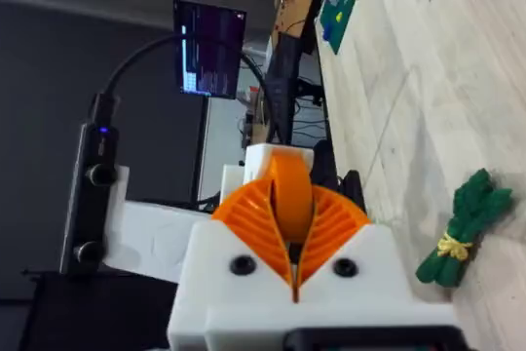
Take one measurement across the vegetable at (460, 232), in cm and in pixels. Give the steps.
Physical size ≈ 9.4 cm
Opposite edges: (426, 283), (494, 184)
Size in pixels = sqrt((494 - 426)^2 + (283 - 184)^2) = 120 px
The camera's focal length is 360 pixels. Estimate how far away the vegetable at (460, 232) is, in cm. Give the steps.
Distance from the camera = focal length * physical size / size in pixels = 360 * 9.4 / 120 = 28.2 cm
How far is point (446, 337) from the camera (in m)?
0.106
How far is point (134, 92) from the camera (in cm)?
227.2
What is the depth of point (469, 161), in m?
0.288
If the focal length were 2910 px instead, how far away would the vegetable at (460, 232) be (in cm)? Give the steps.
Distance from the camera = focal length * physical size / size in pixels = 2910 * 9.4 / 120 = 227.9 cm
